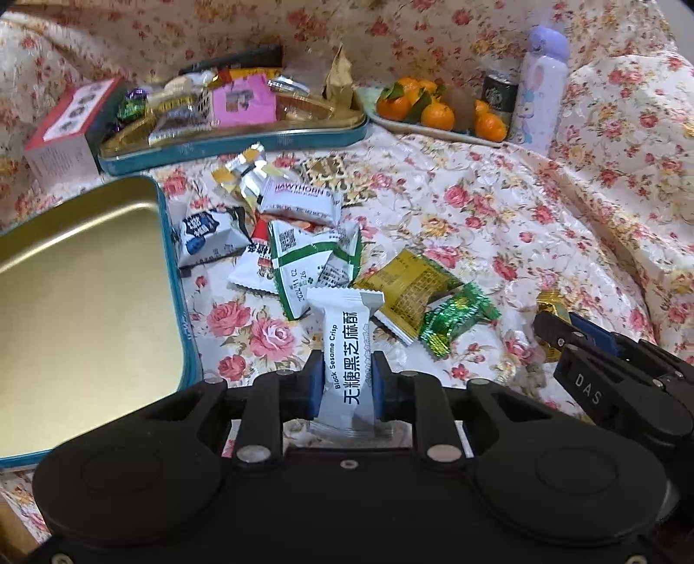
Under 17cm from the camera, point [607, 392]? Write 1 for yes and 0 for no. 1
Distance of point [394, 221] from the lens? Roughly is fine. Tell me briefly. 27cm from the camera.
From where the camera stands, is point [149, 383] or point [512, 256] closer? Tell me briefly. Point [149, 383].
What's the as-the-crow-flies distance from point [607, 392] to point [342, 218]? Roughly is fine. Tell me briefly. Straight line: 22cm.
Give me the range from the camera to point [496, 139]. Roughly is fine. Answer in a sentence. It's roughly 36cm from the lens.
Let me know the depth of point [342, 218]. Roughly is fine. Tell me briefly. 26cm.
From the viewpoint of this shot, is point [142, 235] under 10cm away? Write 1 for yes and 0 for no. 0
